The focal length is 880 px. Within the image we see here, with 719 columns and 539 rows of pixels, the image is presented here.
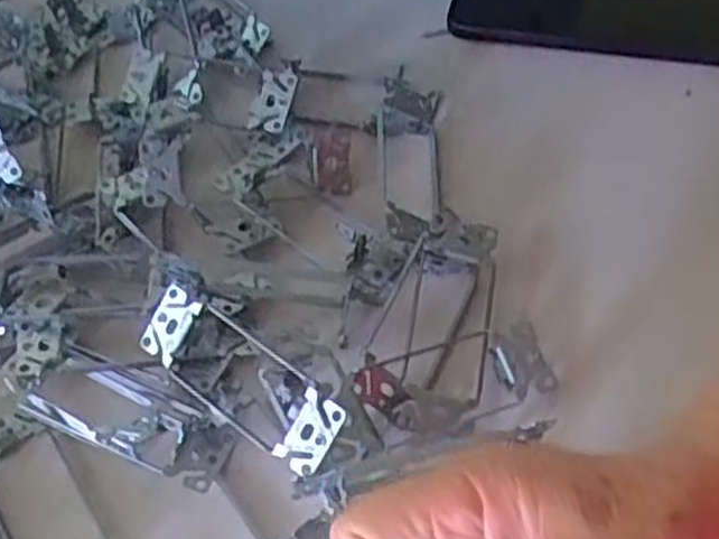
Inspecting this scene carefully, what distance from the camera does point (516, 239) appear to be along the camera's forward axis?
0.460 m

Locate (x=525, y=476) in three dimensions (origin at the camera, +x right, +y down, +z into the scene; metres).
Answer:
(0.051, 0.064, 0.271)

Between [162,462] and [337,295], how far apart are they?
0.372 feet

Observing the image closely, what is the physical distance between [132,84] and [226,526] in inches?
10.64

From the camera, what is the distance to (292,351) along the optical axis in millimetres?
399

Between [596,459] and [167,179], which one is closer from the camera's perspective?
[596,459]

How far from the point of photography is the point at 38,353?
15.64 inches

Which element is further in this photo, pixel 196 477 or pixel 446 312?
pixel 446 312

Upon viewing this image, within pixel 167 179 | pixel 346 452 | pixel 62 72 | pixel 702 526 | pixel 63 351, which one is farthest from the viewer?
pixel 62 72

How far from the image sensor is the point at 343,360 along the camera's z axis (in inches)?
16.01

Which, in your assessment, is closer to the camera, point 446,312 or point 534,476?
point 534,476

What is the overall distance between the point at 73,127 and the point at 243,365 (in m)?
0.197

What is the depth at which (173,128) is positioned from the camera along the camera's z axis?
0.482 m

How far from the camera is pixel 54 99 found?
0.538 meters

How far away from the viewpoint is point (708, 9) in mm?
609

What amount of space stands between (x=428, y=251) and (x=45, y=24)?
30.3 centimetres

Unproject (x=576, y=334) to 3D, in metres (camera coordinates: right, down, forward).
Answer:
(0.100, 0.030, 0.409)

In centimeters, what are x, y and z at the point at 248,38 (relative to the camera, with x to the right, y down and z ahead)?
(-6.7, -13.9, 53.3)

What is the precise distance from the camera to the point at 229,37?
53.9 cm

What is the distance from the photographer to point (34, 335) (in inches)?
15.97

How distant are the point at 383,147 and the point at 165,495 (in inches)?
8.19

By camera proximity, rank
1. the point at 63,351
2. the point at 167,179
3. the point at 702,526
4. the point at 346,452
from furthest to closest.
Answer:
the point at 167,179 > the point at 63,351 > the point at 346,452 > the point at 702,526
